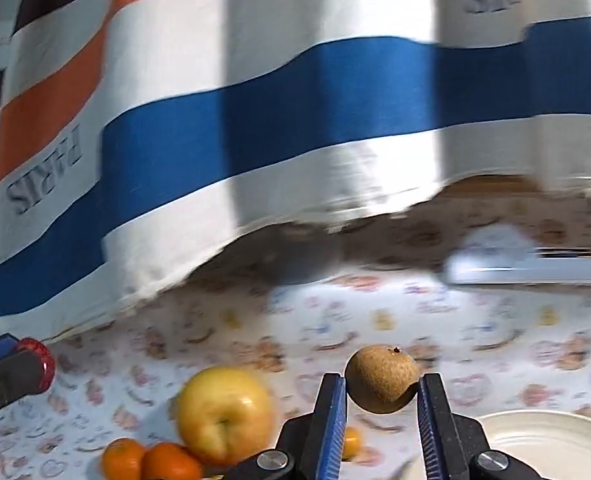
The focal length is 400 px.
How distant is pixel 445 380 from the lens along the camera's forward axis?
11.39 inches

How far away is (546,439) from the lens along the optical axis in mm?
243

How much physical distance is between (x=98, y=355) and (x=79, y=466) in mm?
133

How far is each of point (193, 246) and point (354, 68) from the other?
0.147 meters

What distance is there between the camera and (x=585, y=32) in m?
0.167

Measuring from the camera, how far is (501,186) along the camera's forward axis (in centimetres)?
37.8

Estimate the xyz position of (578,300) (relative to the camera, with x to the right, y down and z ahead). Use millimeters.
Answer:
(213, 43, 243)

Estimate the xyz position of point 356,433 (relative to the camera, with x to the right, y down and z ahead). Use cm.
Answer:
(4.6, 16.3, 30.3)

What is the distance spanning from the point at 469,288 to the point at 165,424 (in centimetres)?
33.0

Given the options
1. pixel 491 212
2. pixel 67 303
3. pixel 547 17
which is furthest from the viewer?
pixel 491 212

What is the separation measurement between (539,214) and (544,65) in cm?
20.0

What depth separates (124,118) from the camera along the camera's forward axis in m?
0.223

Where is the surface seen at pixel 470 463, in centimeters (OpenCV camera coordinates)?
(3.4, 4.6, 6.5)

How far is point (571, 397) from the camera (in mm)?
256

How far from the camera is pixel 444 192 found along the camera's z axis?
39.6 centimetres

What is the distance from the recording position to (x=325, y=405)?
96 mm

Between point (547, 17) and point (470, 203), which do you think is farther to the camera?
point (470, 203)

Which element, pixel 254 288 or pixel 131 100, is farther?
pixel 254 288

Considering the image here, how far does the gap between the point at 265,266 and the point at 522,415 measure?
10.10 inches

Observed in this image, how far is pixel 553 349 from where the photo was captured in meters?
0.256

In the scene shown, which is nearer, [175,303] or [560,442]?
[560,442]

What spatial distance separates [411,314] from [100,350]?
0.348m

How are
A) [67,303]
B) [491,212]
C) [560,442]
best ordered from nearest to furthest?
[560,442] < [67,303] < [491,212]
